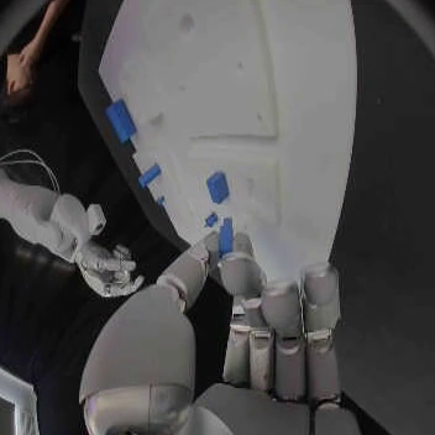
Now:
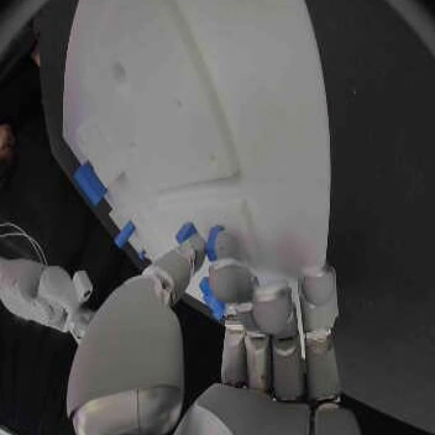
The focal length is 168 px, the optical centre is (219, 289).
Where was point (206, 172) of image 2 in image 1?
[249, 128]
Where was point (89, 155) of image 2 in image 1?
[128, 92]
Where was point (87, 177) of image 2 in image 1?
[118, 114]
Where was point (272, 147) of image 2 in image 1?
[310, 123]
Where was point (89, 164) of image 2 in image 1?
[122, 103]
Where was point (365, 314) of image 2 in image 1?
[364, 299]
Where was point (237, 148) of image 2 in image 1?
[280, 116]
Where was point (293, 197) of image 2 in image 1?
[320, 170]
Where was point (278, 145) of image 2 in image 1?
[315, 123]
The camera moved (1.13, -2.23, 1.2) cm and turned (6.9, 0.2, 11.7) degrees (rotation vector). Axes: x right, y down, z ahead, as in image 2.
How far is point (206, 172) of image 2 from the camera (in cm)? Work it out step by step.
Same point in image 1: (249, 128)
Lens distortion: too large to triangulate
Depth by eye ≈ 9.7 cm
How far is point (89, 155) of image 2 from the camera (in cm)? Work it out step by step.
Same point in image 1: (128, 92)
Lens distortion: too large to triangulate
Depth by eye ≈ 18.1 cm
